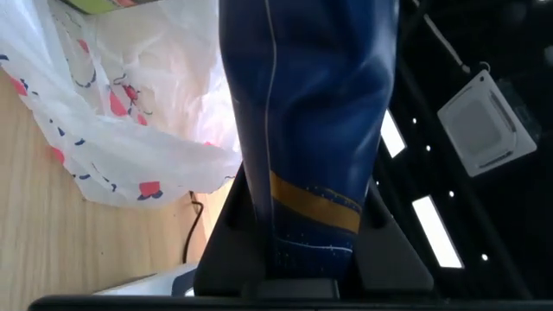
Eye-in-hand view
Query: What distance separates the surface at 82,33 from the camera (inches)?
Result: 10.0 in
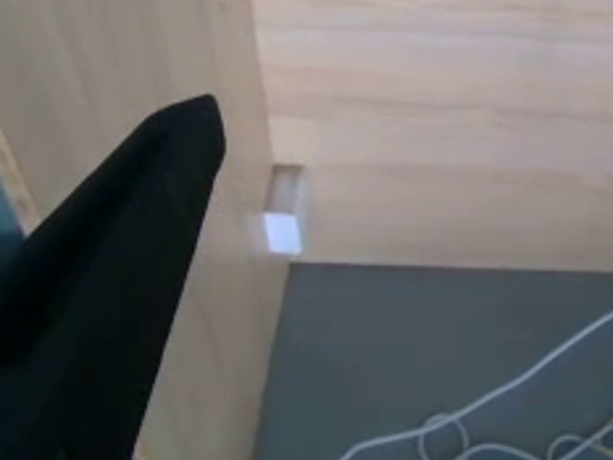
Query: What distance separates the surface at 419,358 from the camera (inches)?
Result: 46.0 in
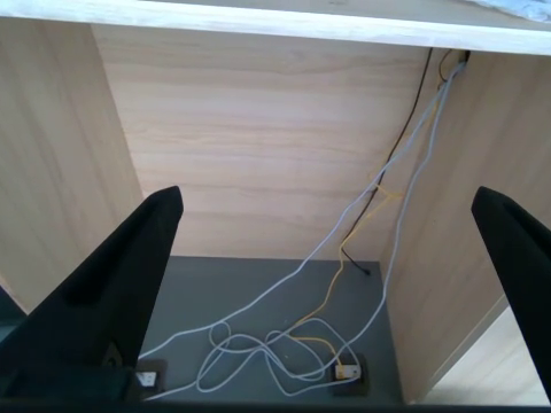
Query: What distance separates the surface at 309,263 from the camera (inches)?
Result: 49.1 in
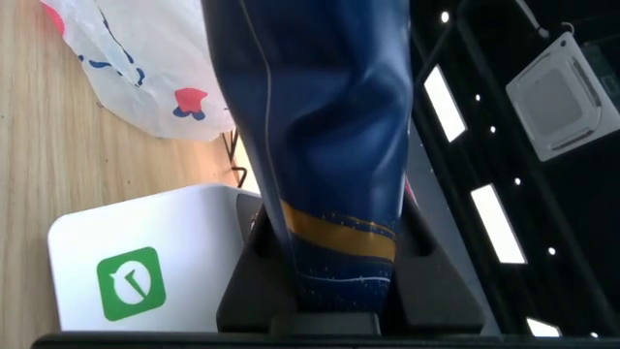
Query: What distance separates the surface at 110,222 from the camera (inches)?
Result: 3.8 in
